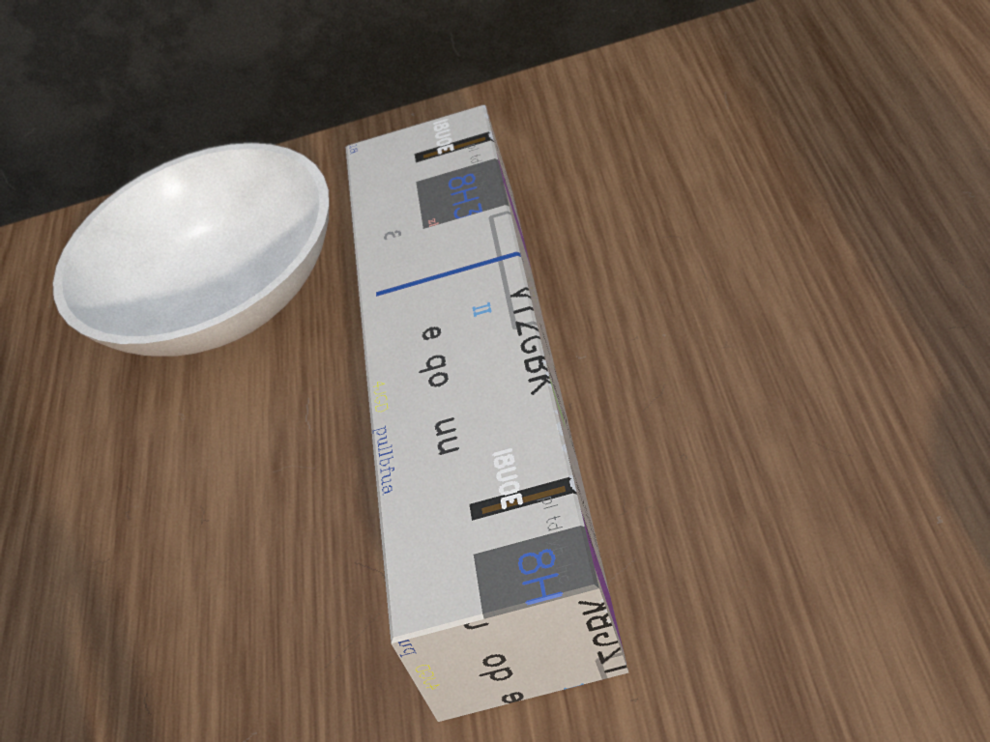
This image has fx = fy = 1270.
Question: In this picture, how far from the camera is the box at (470,431) in cm? Answer in a sentence.
Answer: That's 29.7 cm.

Question: what is distance of the spot at pixel (43,741) to the camera
Answer in cm. Answer in a sentence.
Answer: It's roughly 31.3 cm from the lens.

Question: please estimate depth for the spot at pixel (826,300)
Answer in cm. Tell me briefly.
Answer: Somewhere near 34.7 cm.

Question: The bowl at (195,250) is how far from the camera in cm? Tell me briefly.
Answer: About 42.8 cm.

Question: Please verify whether the lens is less than 20 cm from the spot at pixel (521,487). Write 1 for yes and 0 for no.
Answer: 0

Question: When you look at this picture and think about how far things are from the camera, which would you say is nearer, the spot at pixel (382,604) or the spot at pixel (519,199)? Answer in a sentence.
Answer: The spot at pixel (382,604) is closer.

